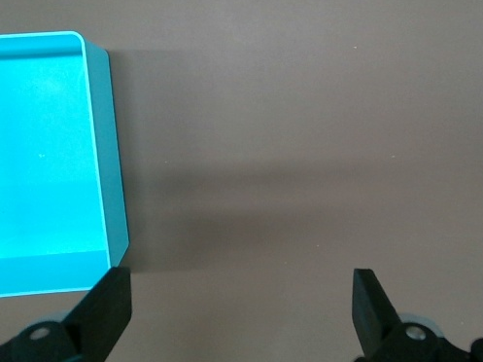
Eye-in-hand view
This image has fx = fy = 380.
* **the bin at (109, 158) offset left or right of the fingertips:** Left: 20 centimetres
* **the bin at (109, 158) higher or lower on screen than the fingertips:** Higher
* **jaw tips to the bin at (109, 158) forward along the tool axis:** 34 centimetres
